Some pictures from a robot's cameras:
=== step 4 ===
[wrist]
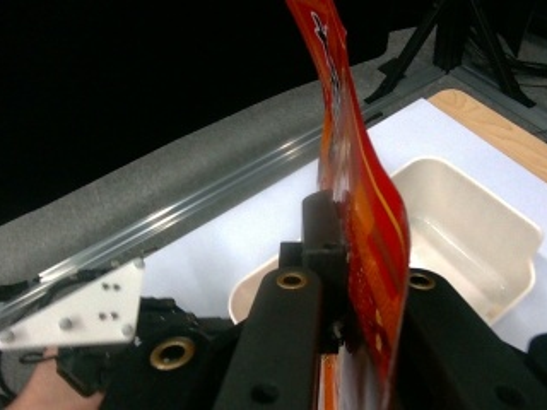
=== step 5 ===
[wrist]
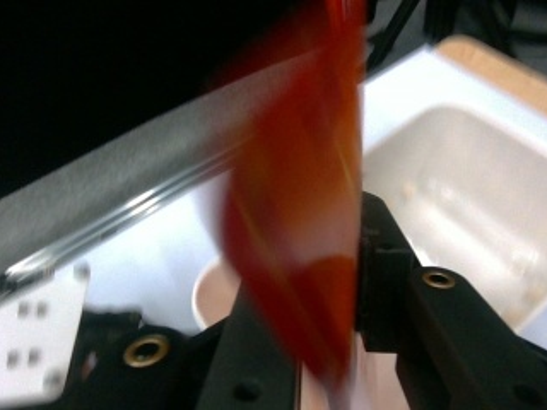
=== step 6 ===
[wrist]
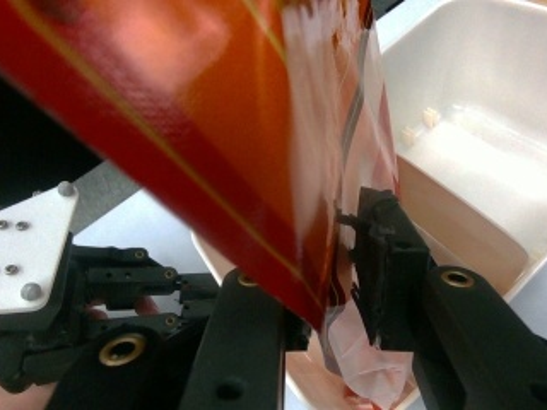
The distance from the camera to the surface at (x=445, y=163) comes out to 26.9 centimeters.
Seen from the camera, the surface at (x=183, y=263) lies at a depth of 30.9 centimeters.
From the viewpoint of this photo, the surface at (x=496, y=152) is 25.9 centimeters away.
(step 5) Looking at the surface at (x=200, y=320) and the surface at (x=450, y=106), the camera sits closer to the surface at (x=200, y=320).
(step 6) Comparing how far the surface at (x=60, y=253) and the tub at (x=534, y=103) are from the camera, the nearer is the surface at (x=60, y=253).
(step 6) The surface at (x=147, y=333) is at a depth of 6.2 centimeters.
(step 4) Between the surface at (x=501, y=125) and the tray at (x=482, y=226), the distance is 23.1 centimeters.
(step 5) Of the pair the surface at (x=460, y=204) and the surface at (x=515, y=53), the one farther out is the surface at (x=515, y=53).
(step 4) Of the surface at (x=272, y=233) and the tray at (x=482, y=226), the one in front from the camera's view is the tray at (x=482, y=226).
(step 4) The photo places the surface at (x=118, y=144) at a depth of 120.9 centimeters.
